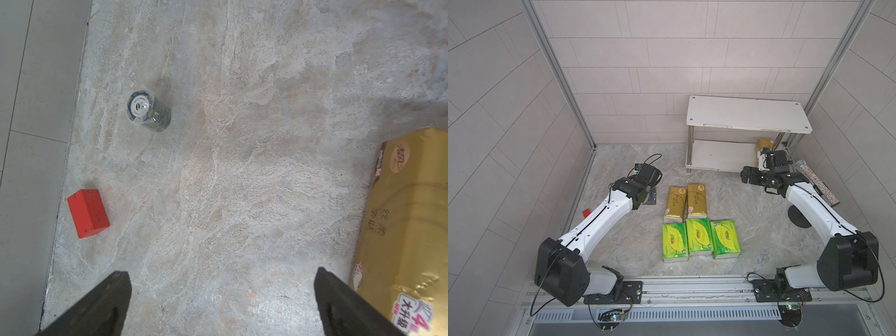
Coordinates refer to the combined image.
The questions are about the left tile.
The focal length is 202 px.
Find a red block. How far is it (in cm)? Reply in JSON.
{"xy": [87, 213], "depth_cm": 27.3}
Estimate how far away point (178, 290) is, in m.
0.261
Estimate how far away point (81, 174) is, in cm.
31.6
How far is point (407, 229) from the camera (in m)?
0.154
